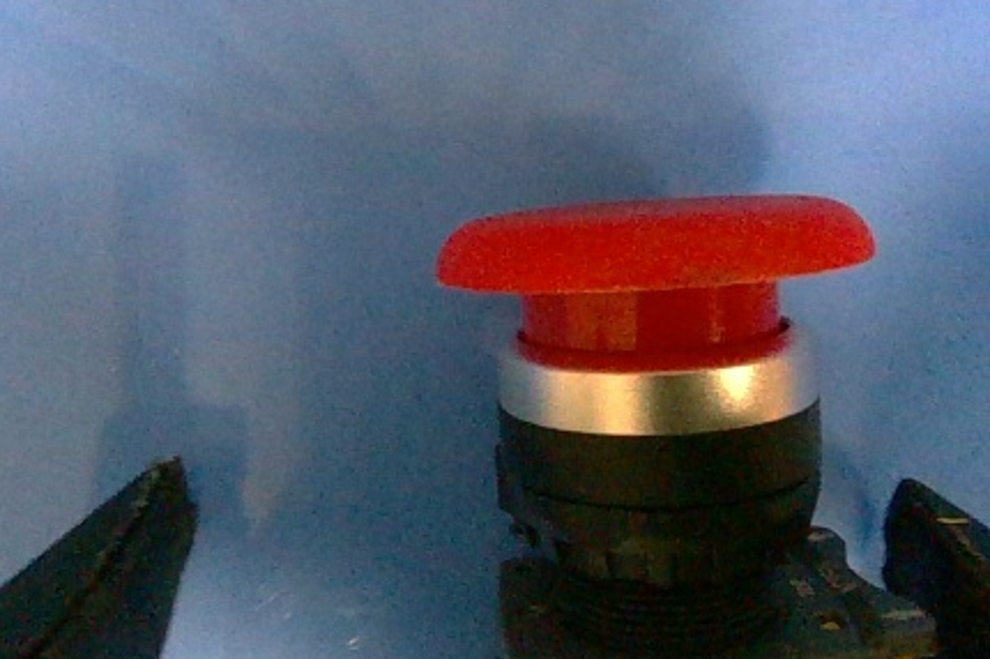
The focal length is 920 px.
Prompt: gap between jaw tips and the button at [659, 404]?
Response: 30 mm

